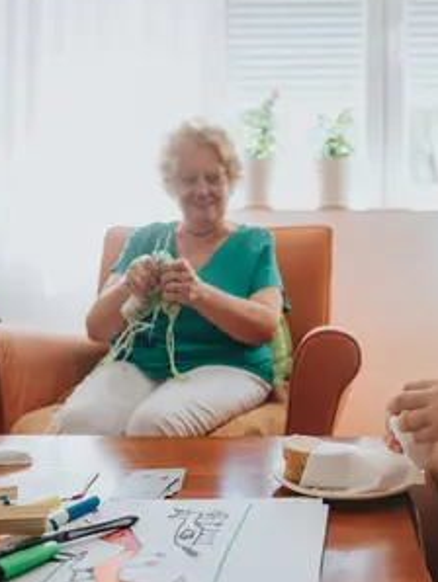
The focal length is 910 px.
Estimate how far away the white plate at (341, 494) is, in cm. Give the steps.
Edge pixels: (278, 488), (423, 482)
Actual span across the view ≈ 17.1 cm
Apparent span = sqrt((423 - 278)^2 + (488 - 482)^2) = 145 px
Depth = focal length * actual span / apparent span = 910 * 17.1 / 145 = 107.3 cm
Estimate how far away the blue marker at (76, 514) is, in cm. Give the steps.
Edge pixels: (47, 523), (99, 498)
Actual span across the view ≈ 6.4 cm
Apparent span = sqrt((99 - 47)^2 + (523 - 498)^2) = 58 px
Depth = focal length * actual span / apparent span = 910 * 6.4 / 58 = 100.4 cm
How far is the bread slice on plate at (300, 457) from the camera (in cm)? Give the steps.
Edge pixels: (307, 436), (288, 481)
Actual span across the view ≈ 6.0 cm
Apparent span = sqrt((307 - 288)^2 + (481 - 436)^2) = 49 px
Depth = focal length * actual span / apparent span = 910 * 6.0 / 49 = 111.4 cm
